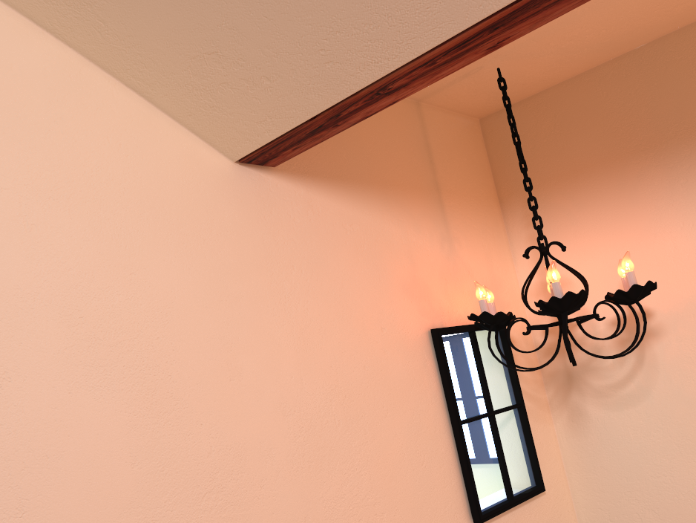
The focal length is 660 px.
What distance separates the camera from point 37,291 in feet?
4.31

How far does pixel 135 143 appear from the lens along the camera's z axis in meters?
1.58

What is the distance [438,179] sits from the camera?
248 cm

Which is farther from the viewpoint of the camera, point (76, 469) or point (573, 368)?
point (573, 368)

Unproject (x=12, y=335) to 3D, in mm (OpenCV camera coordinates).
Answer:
(-646, 142, 1256)

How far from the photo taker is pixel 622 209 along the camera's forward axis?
7.89 feet

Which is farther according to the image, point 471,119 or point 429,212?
point 471,119

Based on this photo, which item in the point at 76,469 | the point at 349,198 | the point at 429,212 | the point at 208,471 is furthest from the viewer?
the point at 429,212

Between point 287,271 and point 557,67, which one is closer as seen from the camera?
point 287,271

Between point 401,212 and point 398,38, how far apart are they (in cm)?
96

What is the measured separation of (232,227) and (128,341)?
17.0 inches

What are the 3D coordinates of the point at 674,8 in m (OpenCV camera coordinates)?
(1.04, -0.81, 2.16)

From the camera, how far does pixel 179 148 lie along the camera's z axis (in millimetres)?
1672

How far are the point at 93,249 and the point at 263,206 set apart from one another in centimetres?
52

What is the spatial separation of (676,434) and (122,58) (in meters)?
2.11

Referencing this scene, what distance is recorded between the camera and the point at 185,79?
1559 millimetres

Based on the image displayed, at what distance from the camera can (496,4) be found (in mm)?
1234

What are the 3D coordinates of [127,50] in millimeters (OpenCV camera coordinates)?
(-503, -480, 1516)

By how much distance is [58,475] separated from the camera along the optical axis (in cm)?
125

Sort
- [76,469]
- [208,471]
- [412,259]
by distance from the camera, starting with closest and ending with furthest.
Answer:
[76,469]
[208,471]
[412,259]

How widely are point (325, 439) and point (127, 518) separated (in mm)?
578

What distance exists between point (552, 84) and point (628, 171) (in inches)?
18.4

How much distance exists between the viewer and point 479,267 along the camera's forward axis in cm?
251
